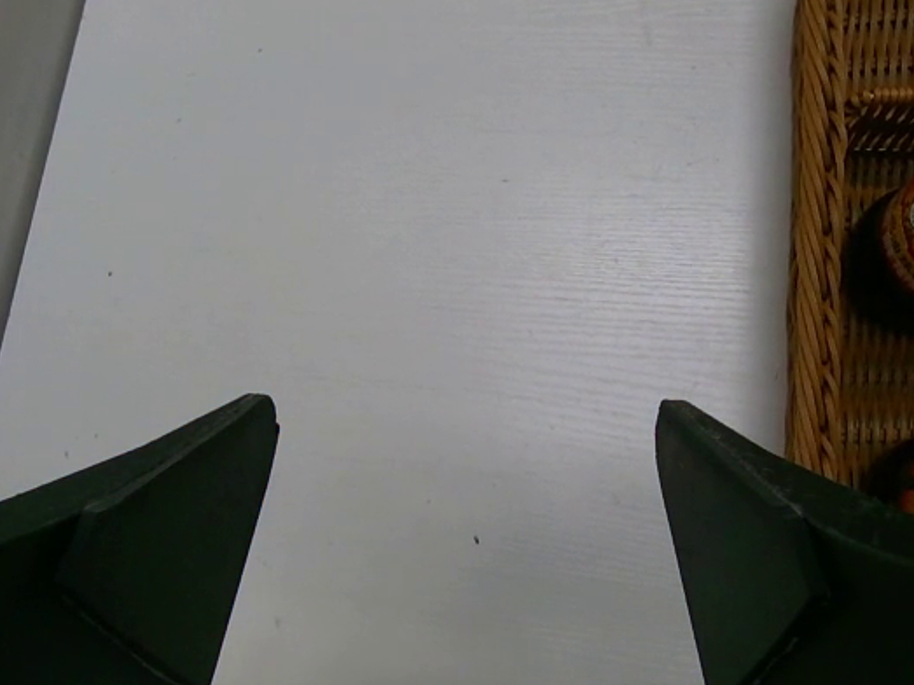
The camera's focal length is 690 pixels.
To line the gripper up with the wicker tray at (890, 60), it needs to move 205 mm to the right.
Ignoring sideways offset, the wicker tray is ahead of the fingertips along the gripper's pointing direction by 242 mm.
